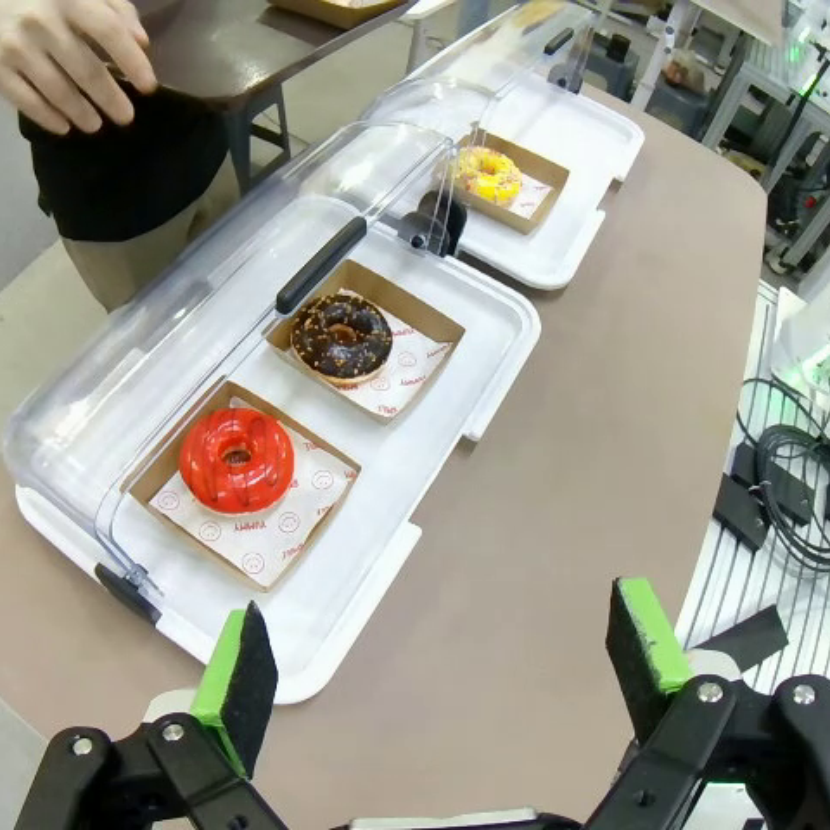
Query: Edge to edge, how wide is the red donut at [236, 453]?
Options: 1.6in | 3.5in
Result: 3.5in
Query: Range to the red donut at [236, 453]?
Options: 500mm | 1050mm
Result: 500mm
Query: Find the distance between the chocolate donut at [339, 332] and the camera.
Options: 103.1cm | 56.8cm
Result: 56.8cm
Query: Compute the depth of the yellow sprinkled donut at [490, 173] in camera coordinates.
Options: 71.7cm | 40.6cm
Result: 71.7cm
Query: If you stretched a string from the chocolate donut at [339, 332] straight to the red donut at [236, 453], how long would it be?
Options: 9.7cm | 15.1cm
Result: 15.1cm
